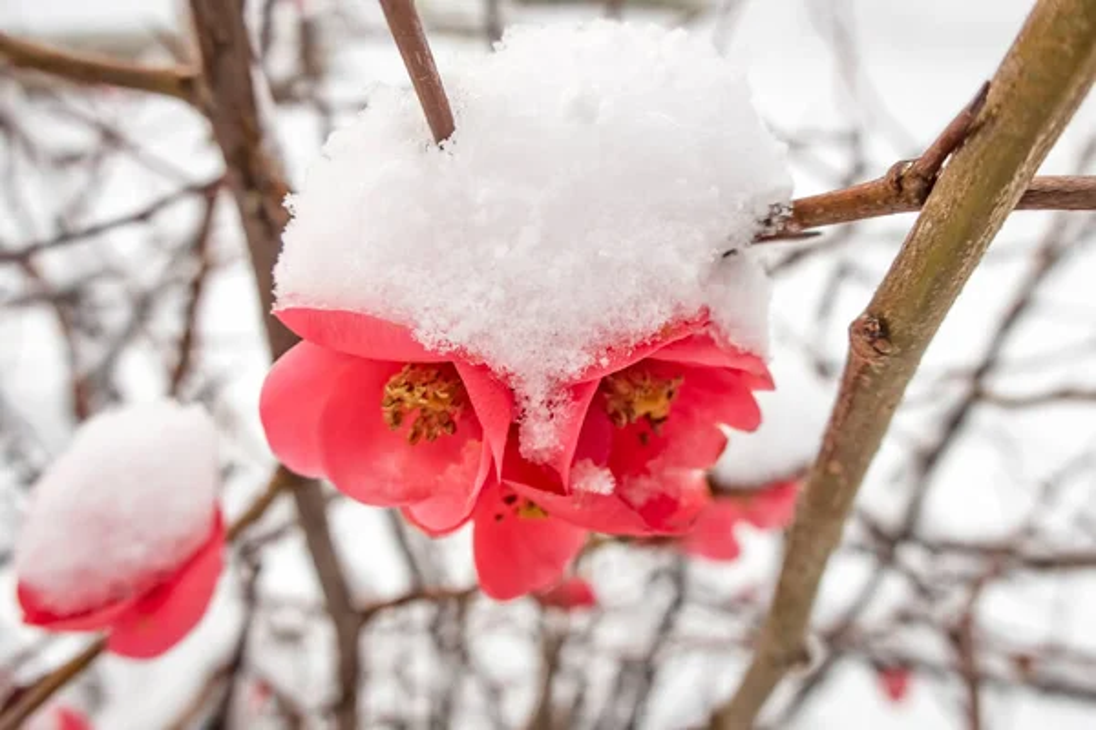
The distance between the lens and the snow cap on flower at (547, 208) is 14.5 centimeters.
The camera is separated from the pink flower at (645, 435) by 16.8 centimeters.
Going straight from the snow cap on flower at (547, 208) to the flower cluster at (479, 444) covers 3.7 centimeters.
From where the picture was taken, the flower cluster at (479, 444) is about 16.1 centimeters away.
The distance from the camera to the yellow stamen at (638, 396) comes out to 15.9 centimeters.
